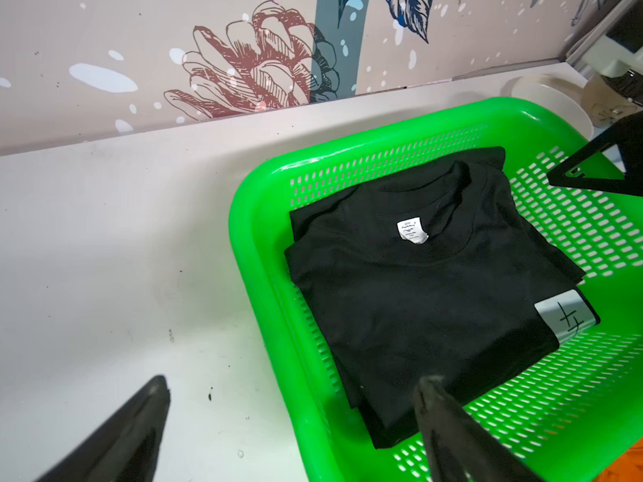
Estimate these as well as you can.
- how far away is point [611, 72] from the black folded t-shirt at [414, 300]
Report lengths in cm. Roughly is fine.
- 23 cm
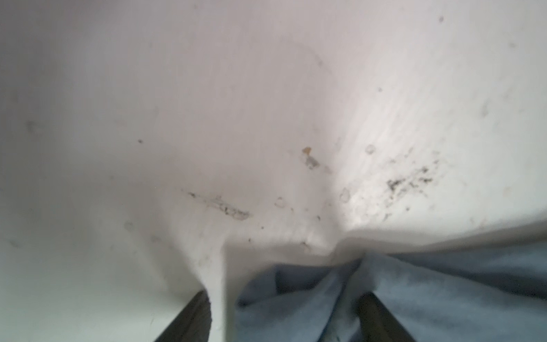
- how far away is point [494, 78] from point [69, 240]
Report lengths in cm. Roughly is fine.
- 14 cm
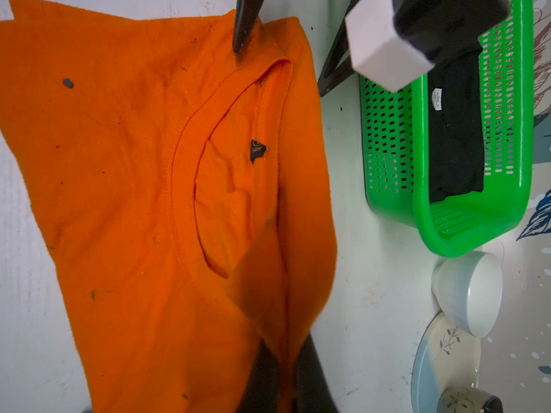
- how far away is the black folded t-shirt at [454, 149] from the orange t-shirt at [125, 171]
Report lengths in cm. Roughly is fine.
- 40 cm
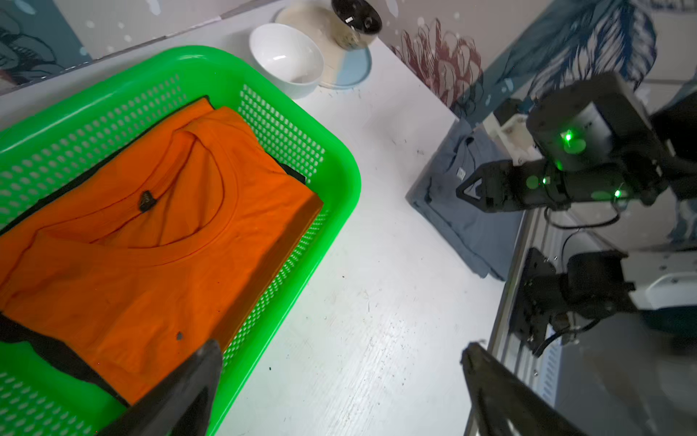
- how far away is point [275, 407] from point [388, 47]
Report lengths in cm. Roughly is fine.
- 74 cm
